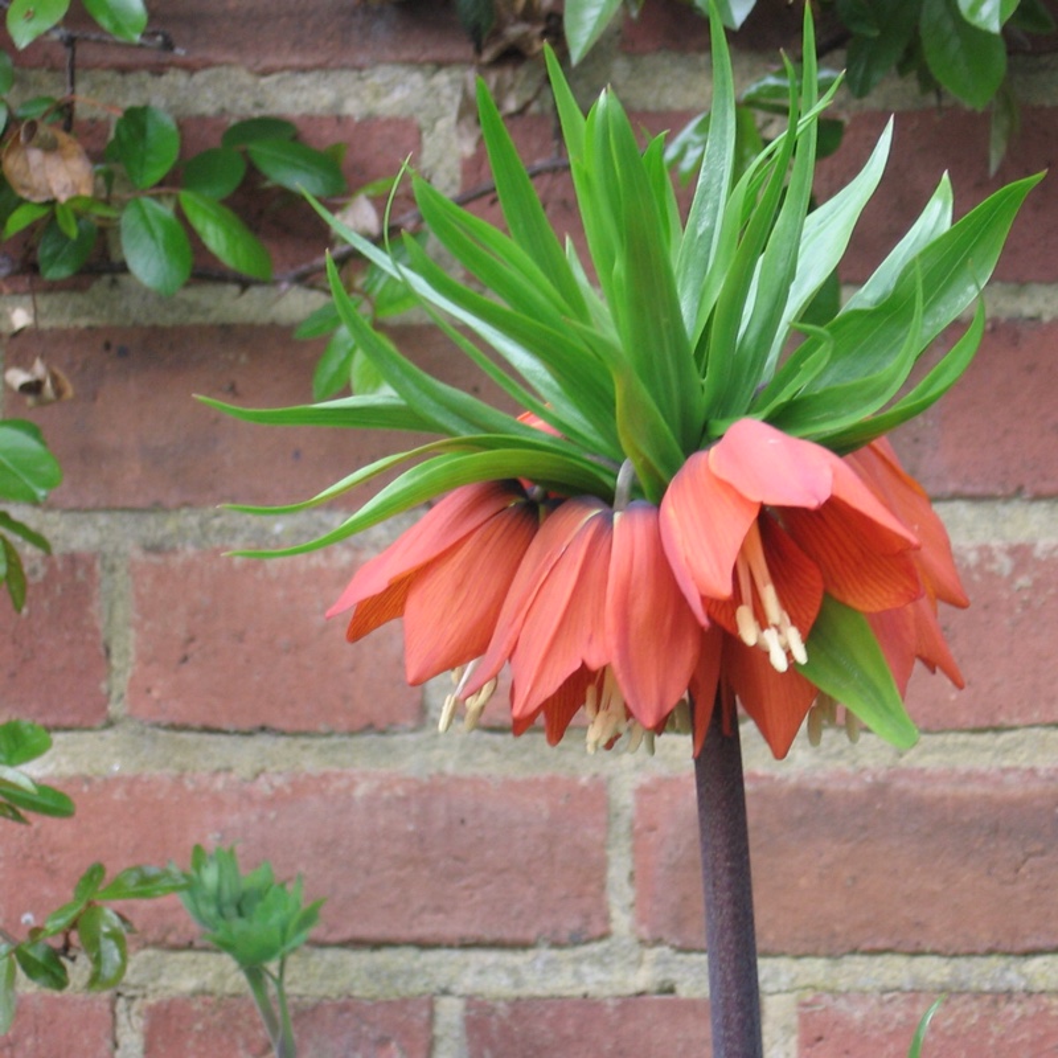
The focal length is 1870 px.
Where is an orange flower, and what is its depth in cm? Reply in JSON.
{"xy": [778, 562], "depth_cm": 40.8}
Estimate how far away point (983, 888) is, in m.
0.712
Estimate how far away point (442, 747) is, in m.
0.735
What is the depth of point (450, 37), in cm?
73.4
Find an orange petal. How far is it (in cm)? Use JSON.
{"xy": [648, 618], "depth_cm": 39.3}
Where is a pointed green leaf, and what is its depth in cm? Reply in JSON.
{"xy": [525, 205], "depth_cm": 44.5}
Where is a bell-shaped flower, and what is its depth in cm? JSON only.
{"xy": [446, 577], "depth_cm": 42.7}
